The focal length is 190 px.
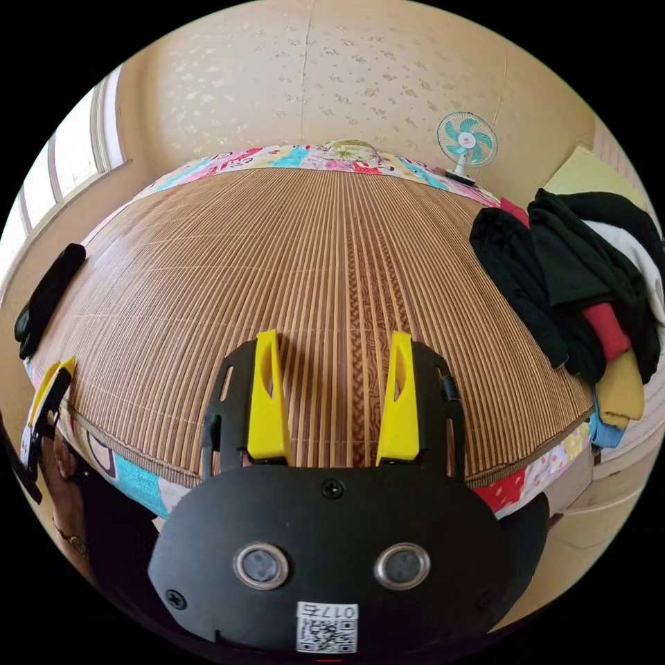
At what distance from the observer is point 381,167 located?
68.7cm

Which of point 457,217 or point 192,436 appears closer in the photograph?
point 192,436

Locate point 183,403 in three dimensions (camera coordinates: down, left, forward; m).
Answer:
(0.057, 0.132, 0.137)

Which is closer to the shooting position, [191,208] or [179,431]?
[179,431]

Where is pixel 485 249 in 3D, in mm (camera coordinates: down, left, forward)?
(-172, -295, 285)

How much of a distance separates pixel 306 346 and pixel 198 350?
0.11 metres

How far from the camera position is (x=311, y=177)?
1.635ft

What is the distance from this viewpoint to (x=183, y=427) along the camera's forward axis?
0.13 metres

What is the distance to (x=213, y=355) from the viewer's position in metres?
0.17

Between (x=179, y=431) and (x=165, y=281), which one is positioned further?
(x=165, y=281)

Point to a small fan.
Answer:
[465,142]

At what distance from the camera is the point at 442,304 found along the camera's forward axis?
22.9 centimetres

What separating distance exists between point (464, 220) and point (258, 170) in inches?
29.64

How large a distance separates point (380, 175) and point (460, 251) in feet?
1.78

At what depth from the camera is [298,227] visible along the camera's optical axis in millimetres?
300

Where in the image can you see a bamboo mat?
[332, 277]

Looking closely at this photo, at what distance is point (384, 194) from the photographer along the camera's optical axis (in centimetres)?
44.8

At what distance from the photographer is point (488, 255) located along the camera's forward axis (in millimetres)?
280

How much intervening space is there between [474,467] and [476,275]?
0.994 ft
